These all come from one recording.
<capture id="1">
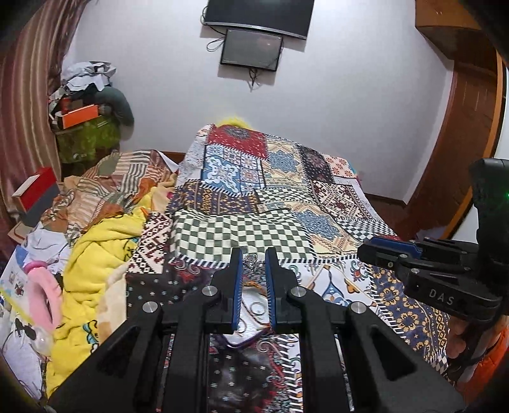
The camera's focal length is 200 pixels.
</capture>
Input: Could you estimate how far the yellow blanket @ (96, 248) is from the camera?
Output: 0.302 meters
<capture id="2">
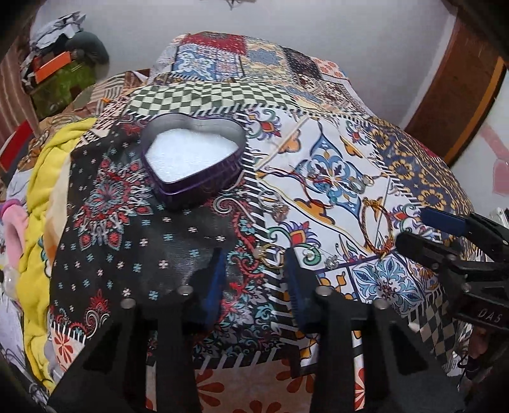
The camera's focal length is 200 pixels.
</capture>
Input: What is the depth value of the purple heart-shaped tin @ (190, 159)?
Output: 0.159 meters
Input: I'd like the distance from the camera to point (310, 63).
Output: 0.605 meters
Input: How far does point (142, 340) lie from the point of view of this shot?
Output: 0.053 meters
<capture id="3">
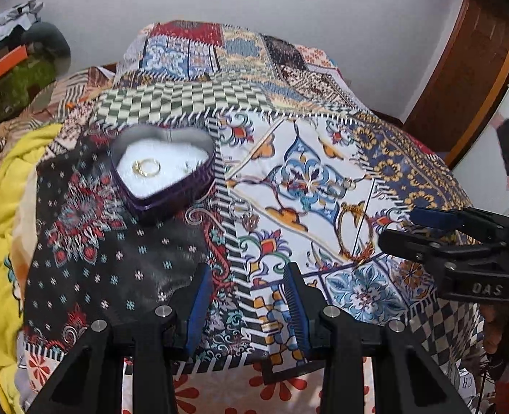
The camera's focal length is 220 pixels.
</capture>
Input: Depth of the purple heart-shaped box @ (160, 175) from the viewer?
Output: 0.177 meters
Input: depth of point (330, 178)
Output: 0.258 meters
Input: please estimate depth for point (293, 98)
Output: 0.333 meters
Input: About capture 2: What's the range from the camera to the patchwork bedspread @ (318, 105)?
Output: 0.280 meters
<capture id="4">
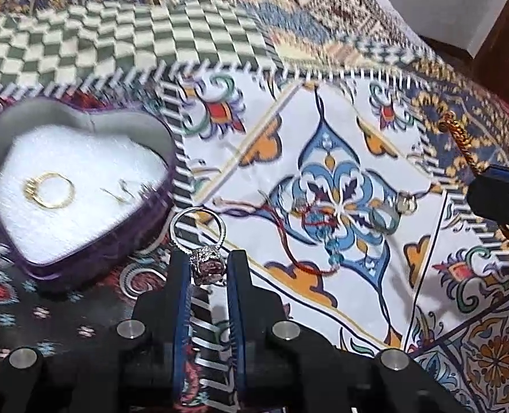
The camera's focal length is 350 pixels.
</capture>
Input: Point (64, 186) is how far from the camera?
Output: 0.151 meters
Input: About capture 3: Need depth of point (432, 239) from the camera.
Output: 0.113 meters
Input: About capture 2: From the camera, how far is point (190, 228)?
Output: 0.141 meters
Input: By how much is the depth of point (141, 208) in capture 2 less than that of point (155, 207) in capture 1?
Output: 0.348 meters
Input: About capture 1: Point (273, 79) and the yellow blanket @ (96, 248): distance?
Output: 1.443 meters
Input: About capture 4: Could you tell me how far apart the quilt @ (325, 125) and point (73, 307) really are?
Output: 0.189 meters
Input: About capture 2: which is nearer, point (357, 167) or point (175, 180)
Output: point (175, 180)
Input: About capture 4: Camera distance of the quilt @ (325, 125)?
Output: 0.233 meters
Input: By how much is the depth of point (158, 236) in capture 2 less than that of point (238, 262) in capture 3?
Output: 0.040 meters
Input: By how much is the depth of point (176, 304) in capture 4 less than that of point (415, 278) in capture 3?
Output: 0.084 meters
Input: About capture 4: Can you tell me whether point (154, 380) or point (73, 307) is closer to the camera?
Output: point (154, 380)
